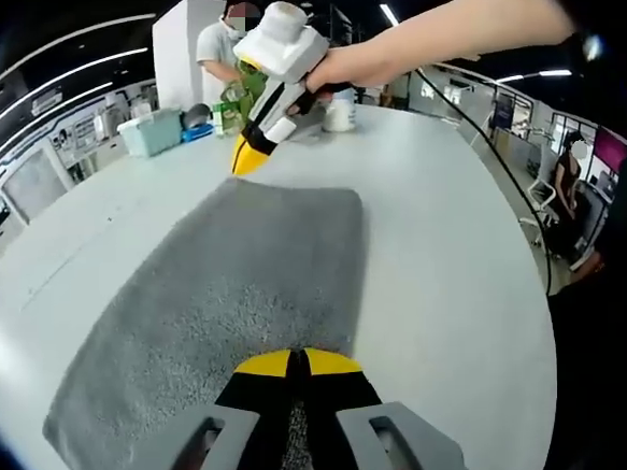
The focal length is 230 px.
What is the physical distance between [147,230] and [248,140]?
0.166m

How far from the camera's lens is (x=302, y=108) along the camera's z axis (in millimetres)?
209

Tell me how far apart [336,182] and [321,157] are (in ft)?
0.359

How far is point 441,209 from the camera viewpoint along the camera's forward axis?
0.266 meters

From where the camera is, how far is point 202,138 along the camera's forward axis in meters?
0.617

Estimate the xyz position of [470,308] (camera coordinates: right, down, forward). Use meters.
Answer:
(0.129, 0.057, 0.147)

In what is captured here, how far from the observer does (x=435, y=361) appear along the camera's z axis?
4.56 inches

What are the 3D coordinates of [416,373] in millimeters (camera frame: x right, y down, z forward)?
(65, 84, 111)

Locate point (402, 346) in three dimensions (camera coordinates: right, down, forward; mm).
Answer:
(59, 72, 128)

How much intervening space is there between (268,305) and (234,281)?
0.109 ft

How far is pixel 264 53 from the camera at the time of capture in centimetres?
15.6

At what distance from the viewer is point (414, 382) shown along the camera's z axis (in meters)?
0.107

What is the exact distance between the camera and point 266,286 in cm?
14.5

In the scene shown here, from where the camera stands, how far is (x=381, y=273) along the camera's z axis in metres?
0.180

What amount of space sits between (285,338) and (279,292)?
3.2 cm

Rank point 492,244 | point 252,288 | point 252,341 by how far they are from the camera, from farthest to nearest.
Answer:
point 492,244
point 252,288
point 252,341

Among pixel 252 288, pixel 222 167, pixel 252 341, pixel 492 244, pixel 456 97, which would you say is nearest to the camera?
pixel 252 341

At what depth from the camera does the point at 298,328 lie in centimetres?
12.4

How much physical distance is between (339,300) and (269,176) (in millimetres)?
242

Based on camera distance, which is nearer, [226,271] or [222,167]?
[226,271]

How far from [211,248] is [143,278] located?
0.231 ft

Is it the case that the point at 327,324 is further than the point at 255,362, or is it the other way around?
the point at 327,324

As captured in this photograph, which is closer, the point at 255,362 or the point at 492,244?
the point at 255,362
